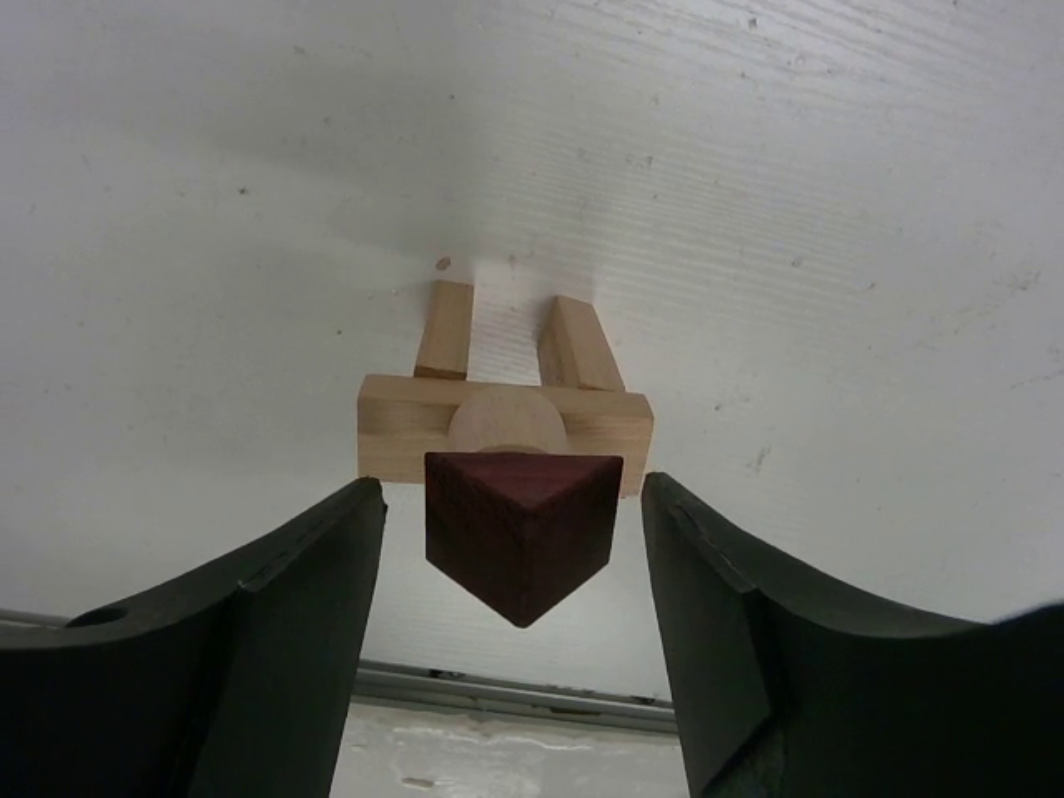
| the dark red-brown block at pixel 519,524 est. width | 3.9 centimeters |
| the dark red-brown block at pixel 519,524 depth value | 12.1 centimeters |
